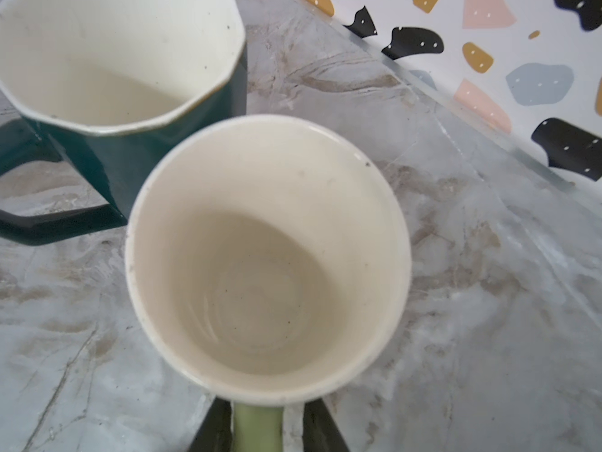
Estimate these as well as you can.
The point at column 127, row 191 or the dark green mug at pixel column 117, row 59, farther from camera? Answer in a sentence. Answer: In this photo, of the point at column 127, row 191 and the dark green mug at pixel column 117, row 59, the more distant one is the dark green mug at pixel column 117, row 59.
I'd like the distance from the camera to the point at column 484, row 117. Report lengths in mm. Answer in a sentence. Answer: The z-distance from the camera to the point at column 484, row 117 is 276 mm.
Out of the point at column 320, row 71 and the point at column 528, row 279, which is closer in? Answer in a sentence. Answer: Of the point at column 320, row 71 and the point at column 528, row 279, the camera is closer to the point at column 528, row 279.
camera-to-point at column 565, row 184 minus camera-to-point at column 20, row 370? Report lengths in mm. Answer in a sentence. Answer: The distance from the camera to the point at column 565, row 184 exceeds that to the point at column 20, row 370 by 126 mm.
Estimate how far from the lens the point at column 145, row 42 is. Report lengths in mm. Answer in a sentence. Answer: Seen from the camera, the point at column 145, row 42 lies at a depth of 133 mm.
